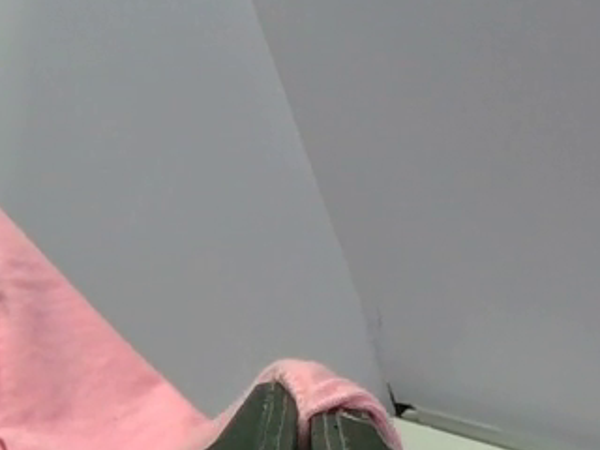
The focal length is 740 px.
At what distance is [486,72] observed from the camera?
839mm

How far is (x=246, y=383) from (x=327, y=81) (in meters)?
0.444

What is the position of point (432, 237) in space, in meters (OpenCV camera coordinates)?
(0.182, 0.018, 1.019)

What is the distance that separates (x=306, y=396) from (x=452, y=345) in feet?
3.294

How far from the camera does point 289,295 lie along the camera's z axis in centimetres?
111.0

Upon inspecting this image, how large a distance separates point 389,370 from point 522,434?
0.847ft

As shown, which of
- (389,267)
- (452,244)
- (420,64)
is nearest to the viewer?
(420,64)

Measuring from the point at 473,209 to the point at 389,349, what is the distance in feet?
1.171

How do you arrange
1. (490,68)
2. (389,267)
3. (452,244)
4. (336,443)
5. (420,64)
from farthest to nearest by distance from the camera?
(389,267) → (452,244) → (420,64) → (490,68) → (336,443)

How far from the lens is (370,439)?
4.07 inches

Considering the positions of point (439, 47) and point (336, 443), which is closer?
point (336, 443)

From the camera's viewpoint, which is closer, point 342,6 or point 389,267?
point 342,6

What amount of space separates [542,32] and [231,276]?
0.519m

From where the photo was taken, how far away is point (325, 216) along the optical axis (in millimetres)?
1151

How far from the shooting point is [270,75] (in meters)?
1.080

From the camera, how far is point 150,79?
0.961 meters

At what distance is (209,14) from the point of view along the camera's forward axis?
1012mm

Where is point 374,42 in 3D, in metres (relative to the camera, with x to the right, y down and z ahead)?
(0.093, -0.227, 0.939)

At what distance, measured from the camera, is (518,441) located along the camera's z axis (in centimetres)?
104.1

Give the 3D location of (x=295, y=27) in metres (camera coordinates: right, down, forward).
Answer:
(-0.006, -0.268, 1.026)

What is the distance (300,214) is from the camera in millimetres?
1121

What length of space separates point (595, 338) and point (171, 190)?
57.1cm

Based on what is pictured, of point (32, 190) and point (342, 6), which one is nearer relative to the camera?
point (32, 190)
